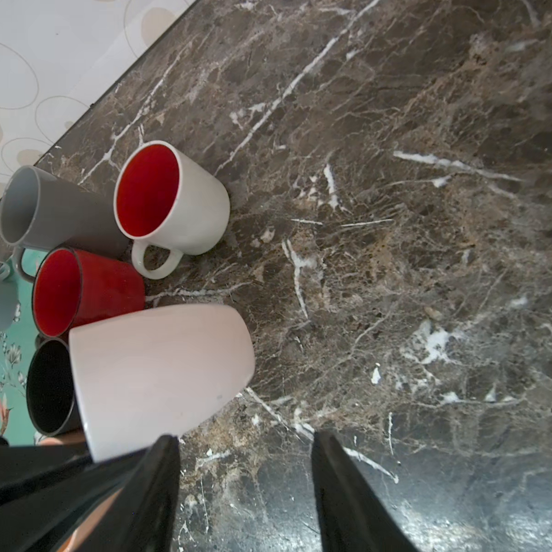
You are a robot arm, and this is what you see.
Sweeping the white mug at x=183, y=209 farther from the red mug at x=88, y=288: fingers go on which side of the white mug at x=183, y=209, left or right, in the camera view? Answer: left
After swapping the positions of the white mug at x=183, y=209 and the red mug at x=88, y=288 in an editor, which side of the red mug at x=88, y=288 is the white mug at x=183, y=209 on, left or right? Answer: left
